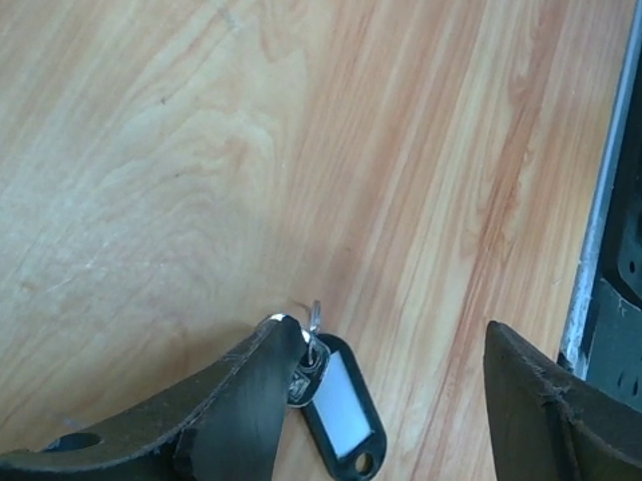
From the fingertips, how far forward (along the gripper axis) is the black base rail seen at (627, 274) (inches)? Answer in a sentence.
Depth-wise, along the approach, the black base rail seen at (627, 274) lies in front of the fingers by 3.9 inches.
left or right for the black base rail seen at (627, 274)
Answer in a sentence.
Horizontally, the black base rail seen at (627, 274) is offset from the gripper to the right.
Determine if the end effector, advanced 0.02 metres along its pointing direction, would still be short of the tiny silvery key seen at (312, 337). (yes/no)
no
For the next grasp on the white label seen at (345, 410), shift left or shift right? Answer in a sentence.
Relative to the gripper, the white label seen at (345, 410) is on the left.
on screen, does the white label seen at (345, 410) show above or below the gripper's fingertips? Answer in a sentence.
The white label seen at (345, 410) appears below the gripper's fingertips in the photo.
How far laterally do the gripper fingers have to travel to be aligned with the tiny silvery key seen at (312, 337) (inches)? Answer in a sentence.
For the fingers to line up with the tiny silvery key seen at (312, 337), the hand should shift 0.8 inches left.
